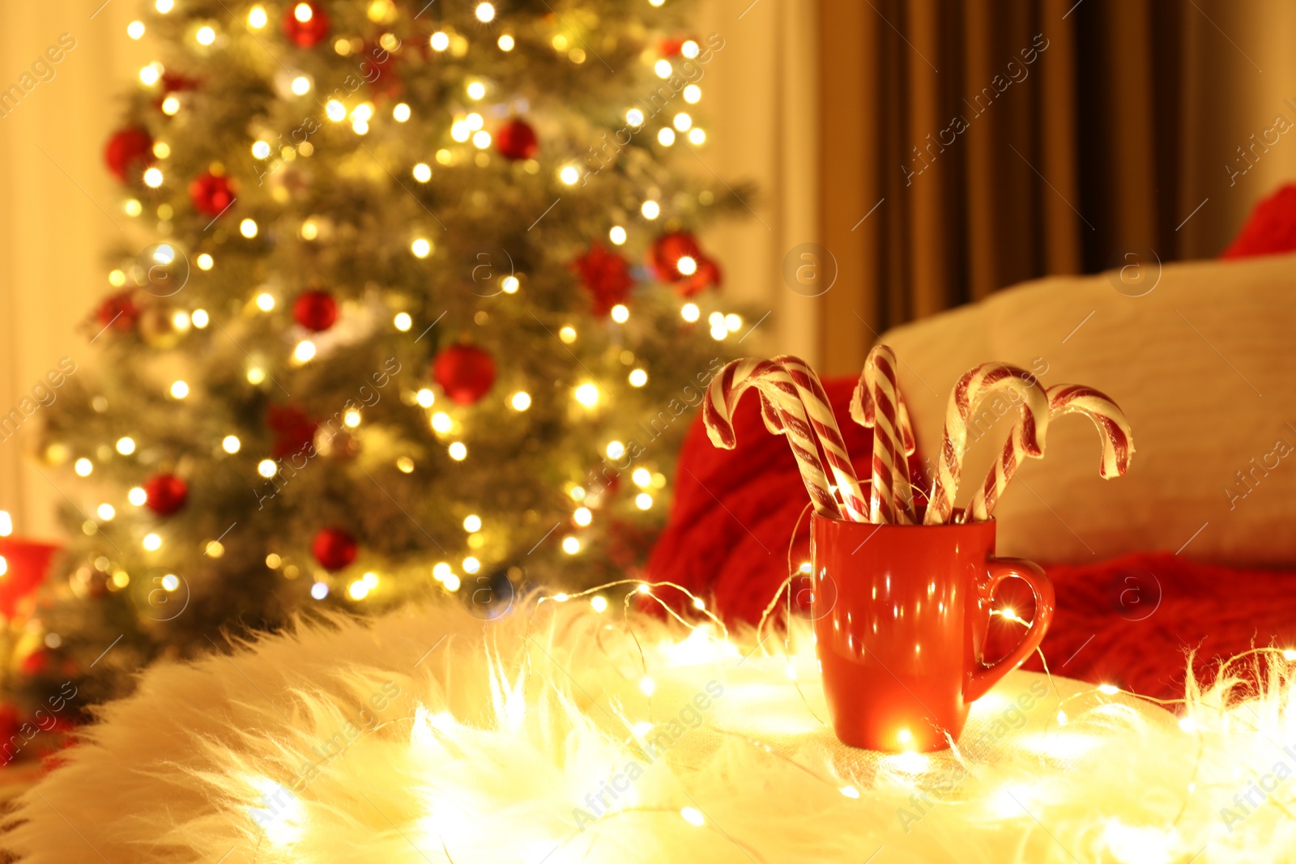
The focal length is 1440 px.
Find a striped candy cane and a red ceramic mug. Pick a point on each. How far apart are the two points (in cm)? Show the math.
Striped candy cane: pixel (887, 438), depth: about 65.2 cm
Red ceramic mug: pixel (911, 627), depth: about 64.9 cm
Gap in the image plane: about 8.6 cm
Depth gap = 65.2 - 64.9 = 0.3 cm
Distance = sqrt(gap in the image plane^2 + depth gap^2) = sqrt(8.6^2 + 0.3^2) = 8.6 cm
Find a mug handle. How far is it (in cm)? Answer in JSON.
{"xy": [1036, 623], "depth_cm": 66.2}
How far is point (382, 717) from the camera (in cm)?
67.9
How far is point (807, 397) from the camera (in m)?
0.659
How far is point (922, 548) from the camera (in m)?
0.644
